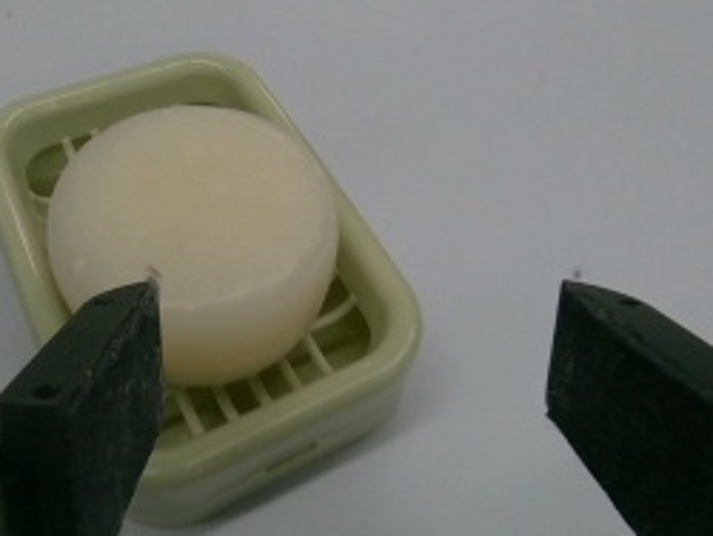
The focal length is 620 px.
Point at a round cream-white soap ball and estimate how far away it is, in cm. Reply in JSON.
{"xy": [192, 195], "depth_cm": 14.2}
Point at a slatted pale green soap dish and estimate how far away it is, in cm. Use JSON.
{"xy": [255, 426], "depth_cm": 13.1}
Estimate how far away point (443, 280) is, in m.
0.19
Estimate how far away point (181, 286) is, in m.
0.13
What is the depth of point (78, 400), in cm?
6.9
